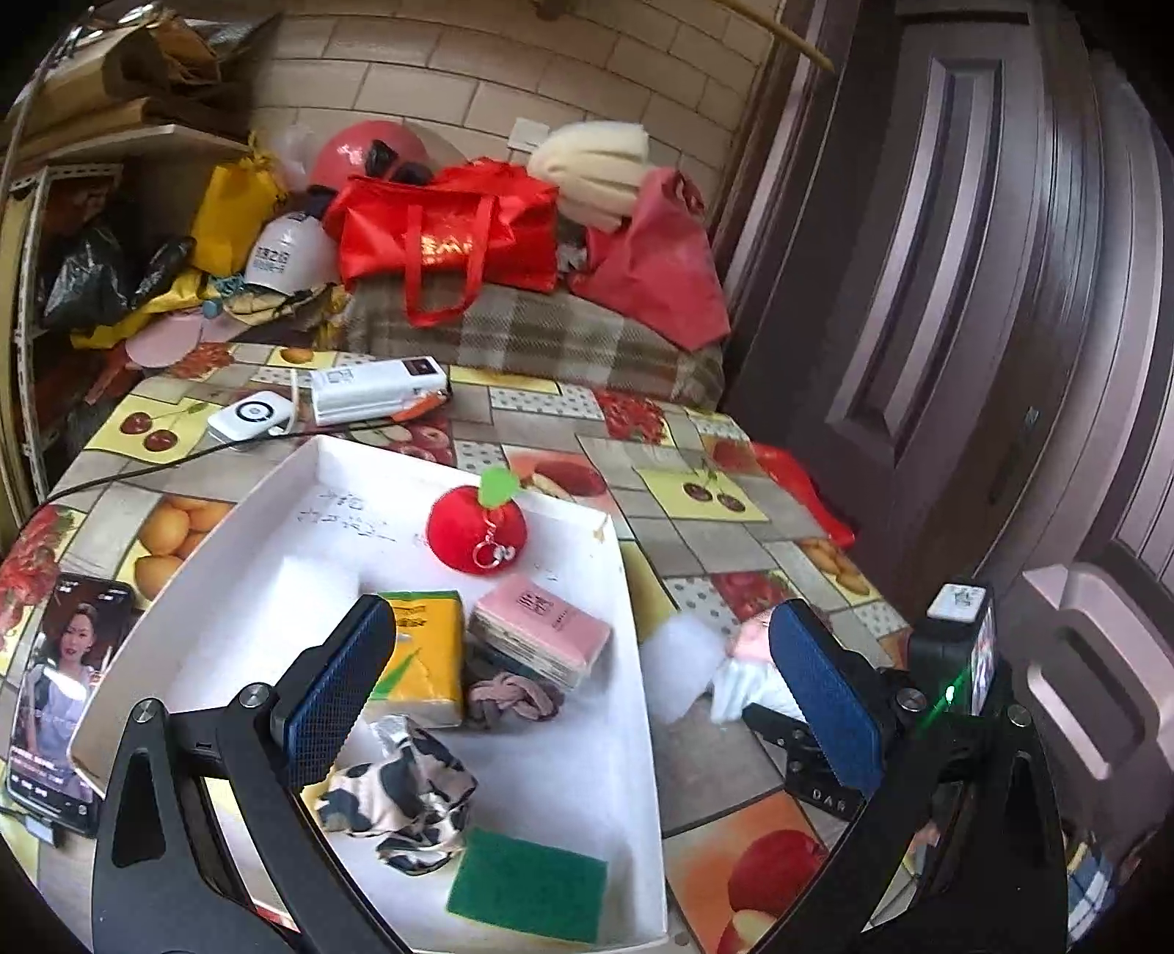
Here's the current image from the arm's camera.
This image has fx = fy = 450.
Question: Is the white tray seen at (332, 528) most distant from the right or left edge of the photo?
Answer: right

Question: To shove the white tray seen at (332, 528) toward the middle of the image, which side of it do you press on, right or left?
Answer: left

